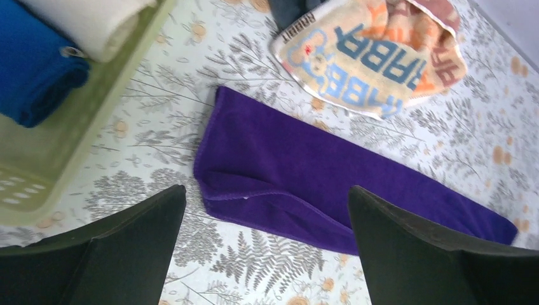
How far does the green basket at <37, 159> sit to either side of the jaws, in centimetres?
Left 20.1 centimeters
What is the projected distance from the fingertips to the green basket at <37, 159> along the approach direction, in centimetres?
About 6.7 centimeters
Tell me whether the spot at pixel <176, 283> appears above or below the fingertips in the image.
Below
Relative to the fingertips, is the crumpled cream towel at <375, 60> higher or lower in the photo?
Higher
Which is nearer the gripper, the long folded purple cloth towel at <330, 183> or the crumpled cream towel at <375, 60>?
The long folded purple cloth towel
